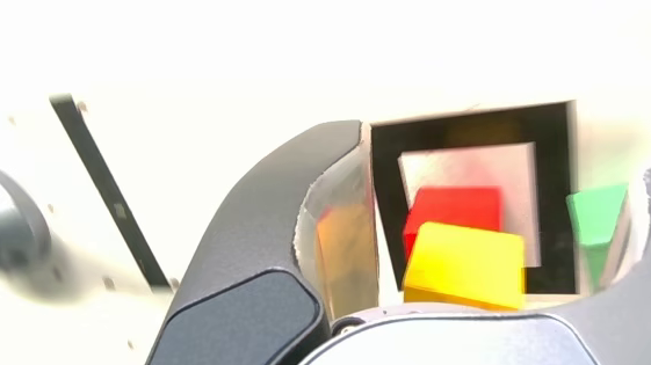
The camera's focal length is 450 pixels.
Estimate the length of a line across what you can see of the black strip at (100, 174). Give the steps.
Real span ≈ 14.4 cm
Opposite edges: (59, 97), (161, 286)
Apparent span = sqrt((161 - 59)^2 + (286 - 97)^2) = 215 px
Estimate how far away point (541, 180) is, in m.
0.211
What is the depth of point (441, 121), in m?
0.210
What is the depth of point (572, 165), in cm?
20.3
